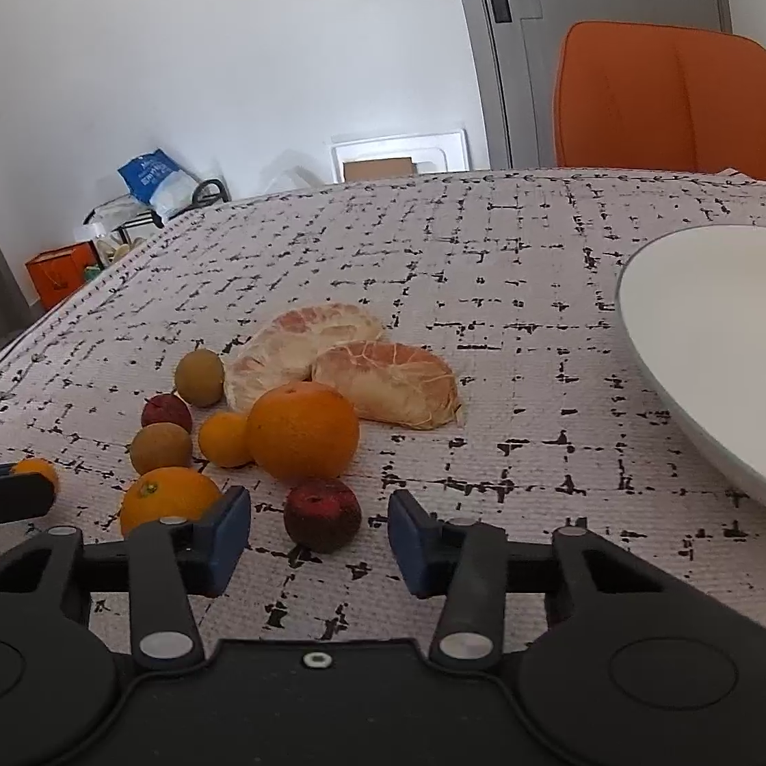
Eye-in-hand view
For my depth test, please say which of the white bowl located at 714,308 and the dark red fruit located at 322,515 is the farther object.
The white bowl
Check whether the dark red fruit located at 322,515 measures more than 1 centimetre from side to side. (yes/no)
Yes
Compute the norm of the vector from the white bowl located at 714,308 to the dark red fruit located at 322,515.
8.2 inches
